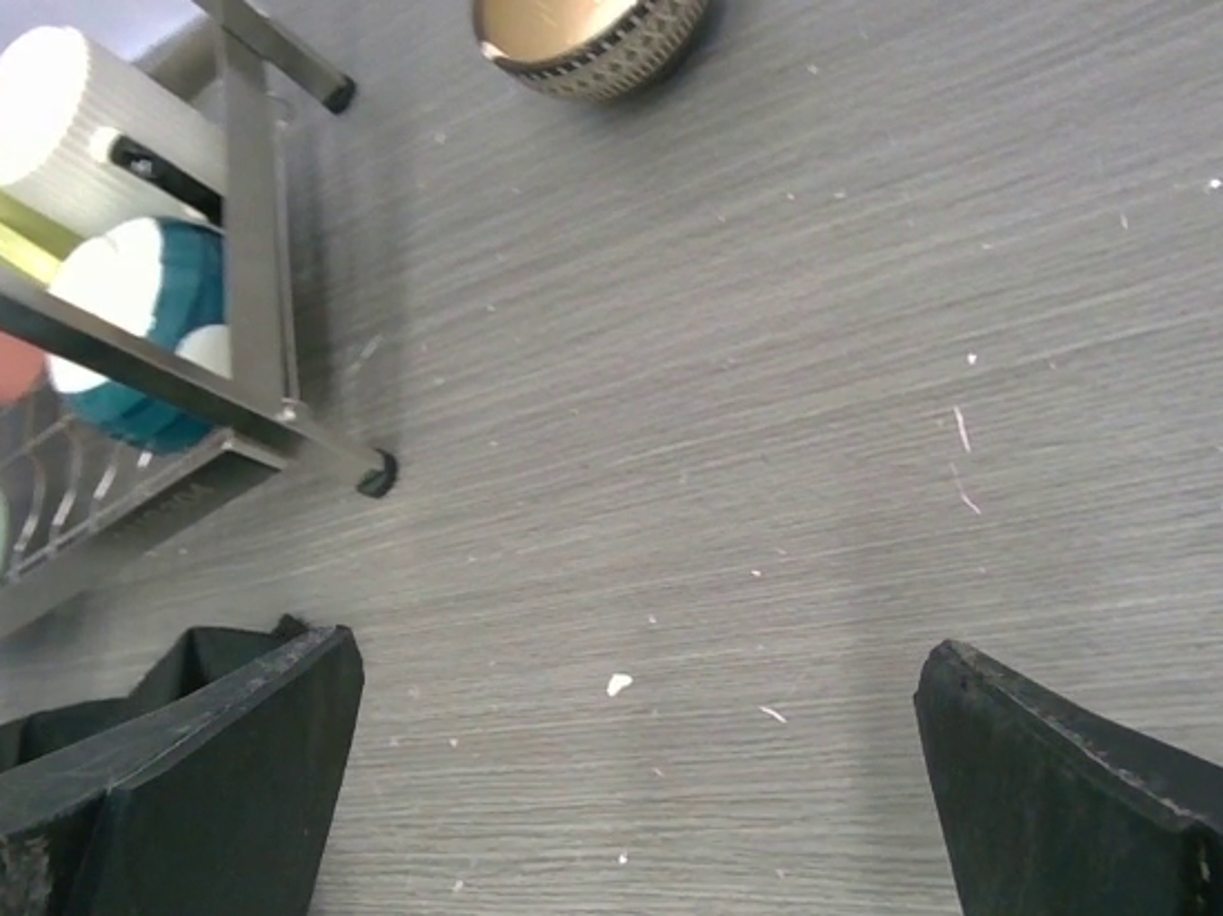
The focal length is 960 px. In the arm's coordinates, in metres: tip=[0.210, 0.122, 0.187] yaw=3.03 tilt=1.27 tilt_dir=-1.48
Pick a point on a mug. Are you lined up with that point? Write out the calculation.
Mug: at (85, 138)
Where the gripper would land if it went straight down: (955, 767)
Gap right in the image ≈ -0.328 m
Gap up in the image ≈ 0.288 m
Image right, in the arm's axes = (cos(yaw), sin(yaw)) = (cos(3.03), sin(3.03)) = (-0.994, 0.111)
Image up, in the arm's axes = (-sin(yaw), cos(yaw)) = (-0.111, -0.994)
Move = gap right * image right + gap up * image up = -0.328 * (-0.994, 0.111) + 0.288 * (-0.111, -0.994) = (0.294, -0.323) m
Goal = tip + move = (0.210, 0.122) + (0.294, -0.323) = (0.504, -0.201) m
Distance to move = sqrt(0.294^2 + (-0.323)^2) = 0.437 m
Lined up (within 0.02 m)? 0.437 >= 0.02, so no
